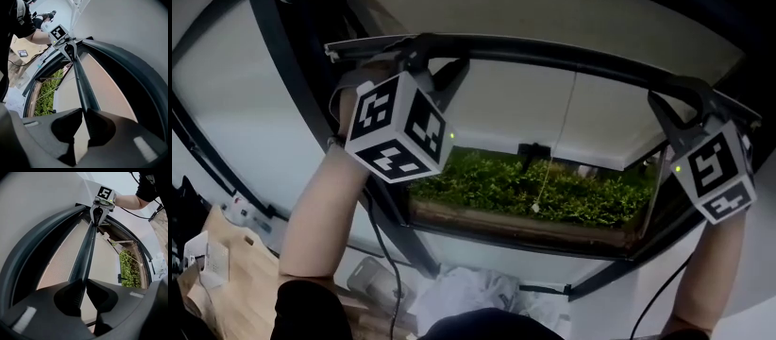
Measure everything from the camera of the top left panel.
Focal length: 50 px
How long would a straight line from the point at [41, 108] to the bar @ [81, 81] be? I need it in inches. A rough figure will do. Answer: 178 inches
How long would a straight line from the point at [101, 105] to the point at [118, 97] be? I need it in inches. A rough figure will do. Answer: 3 inches
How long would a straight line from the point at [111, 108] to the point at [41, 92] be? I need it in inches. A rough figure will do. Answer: 198 inches
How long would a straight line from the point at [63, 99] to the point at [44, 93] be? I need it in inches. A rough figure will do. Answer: 179 inches
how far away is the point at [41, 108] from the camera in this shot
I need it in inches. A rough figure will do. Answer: 111 inches
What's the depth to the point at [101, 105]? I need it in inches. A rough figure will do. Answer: 8 inches
